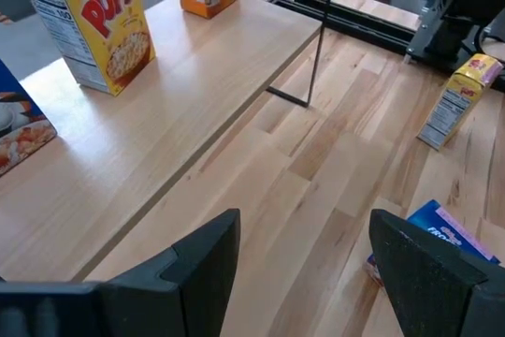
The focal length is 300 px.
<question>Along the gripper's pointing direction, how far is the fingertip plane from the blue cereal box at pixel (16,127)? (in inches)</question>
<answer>4.8 in</answer>
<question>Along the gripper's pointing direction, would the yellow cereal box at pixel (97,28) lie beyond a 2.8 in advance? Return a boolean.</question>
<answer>true</answer>
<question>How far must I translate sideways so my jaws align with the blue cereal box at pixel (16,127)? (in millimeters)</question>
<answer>left 208 mm</answer>
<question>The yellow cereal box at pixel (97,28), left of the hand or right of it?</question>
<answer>left</answer>
